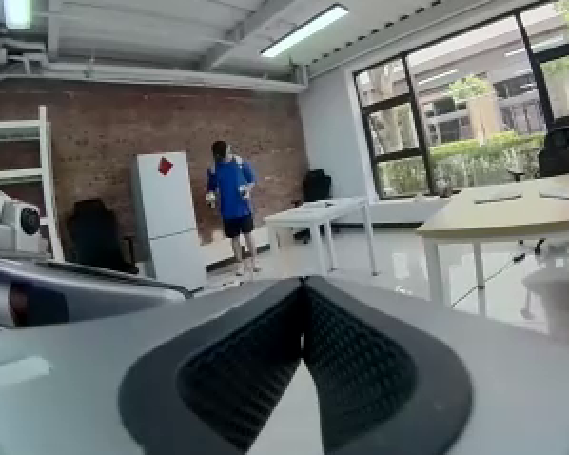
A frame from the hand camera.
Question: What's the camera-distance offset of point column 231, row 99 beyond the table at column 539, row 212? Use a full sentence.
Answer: Subtracting the depth of the table at column 539, row 212 from that of point column 231, row 99 gives 289 cm.

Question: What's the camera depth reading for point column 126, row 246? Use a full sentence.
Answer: In this image, the depth of point column 126, row 246 is roughly 311 cm.

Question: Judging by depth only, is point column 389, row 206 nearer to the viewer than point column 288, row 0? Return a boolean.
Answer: False

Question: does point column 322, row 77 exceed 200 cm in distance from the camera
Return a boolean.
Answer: True

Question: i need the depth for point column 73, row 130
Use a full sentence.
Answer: Seen from the camera, point column 73, row 130 lies at a depth of 259 cm.

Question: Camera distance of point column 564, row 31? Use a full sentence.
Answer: Point column 564, row 31 sits 182 cm from the camera.

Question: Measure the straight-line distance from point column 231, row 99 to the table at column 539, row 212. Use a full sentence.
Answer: The table at column 539, row 212 lies at a distance from point column 231, row 99 of about 389 cm.

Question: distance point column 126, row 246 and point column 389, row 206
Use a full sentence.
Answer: In the real scene, point column 126, row 246 and point column 389, row 206 are separated by 345 cm, point to point.

